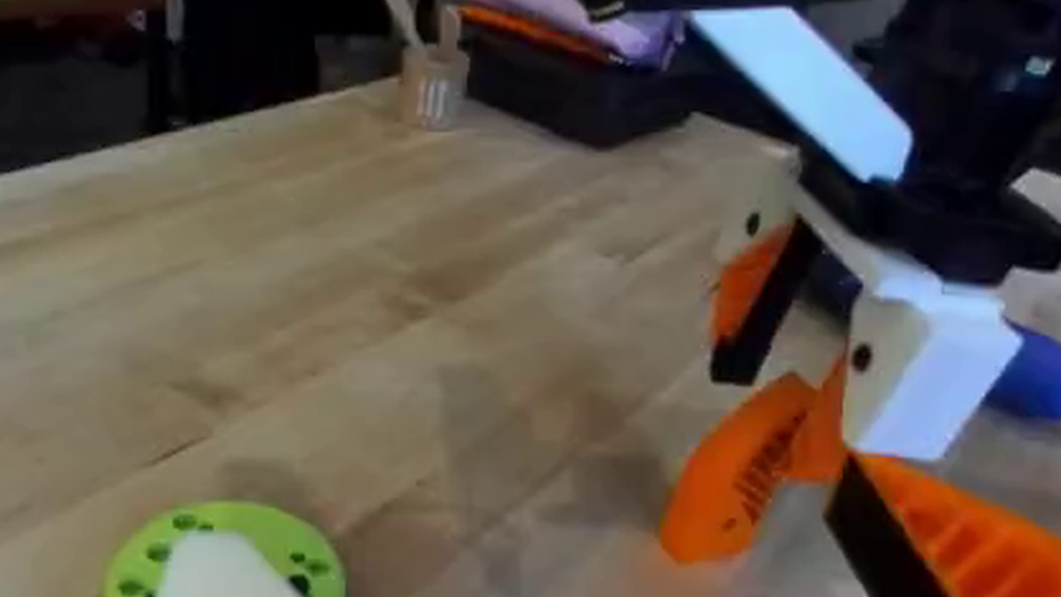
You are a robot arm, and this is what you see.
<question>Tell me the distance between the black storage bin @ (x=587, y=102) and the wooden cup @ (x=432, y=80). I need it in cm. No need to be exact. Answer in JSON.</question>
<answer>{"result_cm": 13}</answer>
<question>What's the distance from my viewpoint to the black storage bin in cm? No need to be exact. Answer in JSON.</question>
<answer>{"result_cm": 79}</answer>
